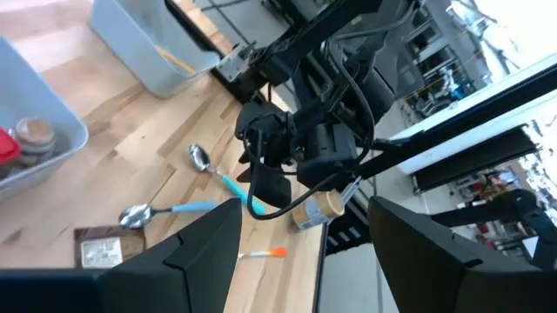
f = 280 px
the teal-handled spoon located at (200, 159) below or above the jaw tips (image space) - Above
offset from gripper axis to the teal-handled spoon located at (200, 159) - Left: 0.154 m and down: 0.116 m
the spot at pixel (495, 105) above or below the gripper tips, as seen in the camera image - Above
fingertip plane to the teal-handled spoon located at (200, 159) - 0.374 m
